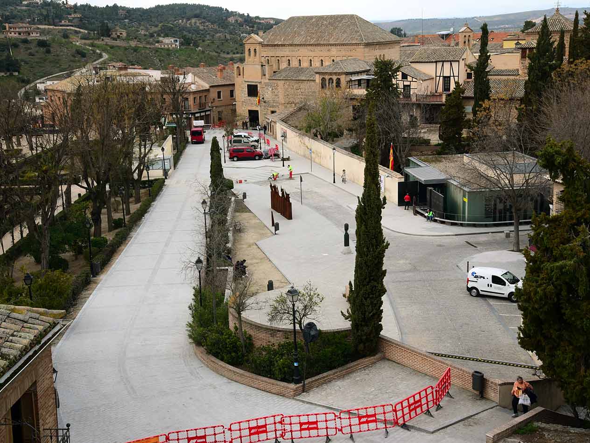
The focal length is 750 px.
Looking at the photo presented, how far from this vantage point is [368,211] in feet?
68.5

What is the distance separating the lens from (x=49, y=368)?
15.3 meters

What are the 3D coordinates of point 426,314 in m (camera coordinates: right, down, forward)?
(4.48, 3.17, 25.51)

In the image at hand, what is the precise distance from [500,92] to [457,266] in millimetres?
29211

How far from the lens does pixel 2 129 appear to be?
35577 mm

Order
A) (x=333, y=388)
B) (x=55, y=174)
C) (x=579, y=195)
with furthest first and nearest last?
(x=55, y=174), (x=333, y=388), (x=579, y=195)

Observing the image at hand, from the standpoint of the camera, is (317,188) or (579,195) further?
(317,188)

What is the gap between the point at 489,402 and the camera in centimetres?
1863

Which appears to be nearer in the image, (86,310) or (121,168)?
(86,310)

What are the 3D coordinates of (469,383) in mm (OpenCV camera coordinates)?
(4459, 4131, 19138)

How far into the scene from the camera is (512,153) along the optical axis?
33.5m

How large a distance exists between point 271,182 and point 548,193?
22410mm

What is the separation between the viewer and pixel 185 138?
74.1 meters

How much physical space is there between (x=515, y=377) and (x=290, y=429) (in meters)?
6.51

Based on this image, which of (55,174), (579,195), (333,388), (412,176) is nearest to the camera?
(579,195)

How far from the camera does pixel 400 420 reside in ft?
58.2

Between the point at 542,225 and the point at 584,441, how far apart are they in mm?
4776

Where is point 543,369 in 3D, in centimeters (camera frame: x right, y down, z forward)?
(555, 331, 1677)

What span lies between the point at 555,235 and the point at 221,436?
8802 mm

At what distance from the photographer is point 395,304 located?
2668cm

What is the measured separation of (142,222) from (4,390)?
28.4m

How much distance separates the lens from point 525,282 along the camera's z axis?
16742 millimetres
